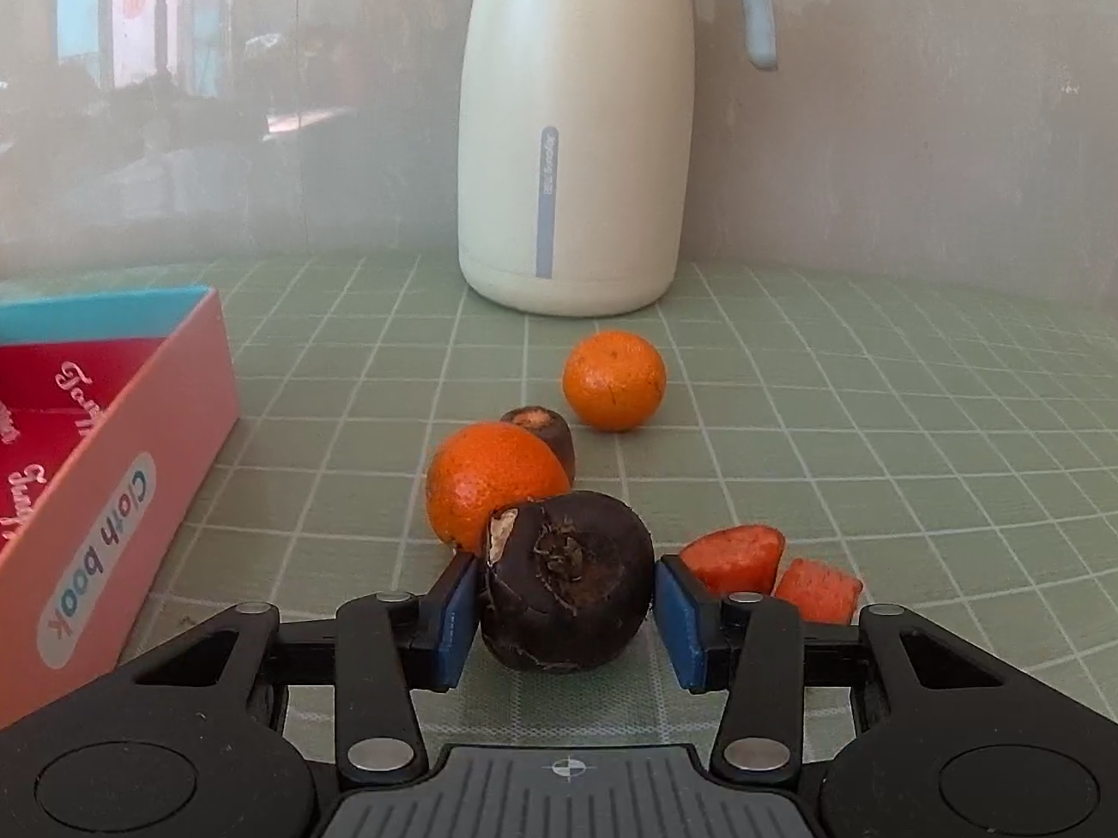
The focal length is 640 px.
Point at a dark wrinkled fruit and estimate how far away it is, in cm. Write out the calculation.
Pixel: (567, 587)
Endpoints: (566, 672), (569, 493)
Size in pixels = √((569 - 566)² + (672 - 493)²) = 179 px
True size ≈ 3.7 cm
Distance from the camera = focal length × true size / size in pixels = 640 × 3.7 / 179 = 13.2 cm
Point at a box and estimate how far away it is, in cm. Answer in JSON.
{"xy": [52, 436], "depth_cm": 22.3}
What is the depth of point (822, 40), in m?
0.37
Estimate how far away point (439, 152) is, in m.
0.41
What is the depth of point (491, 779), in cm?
5.7
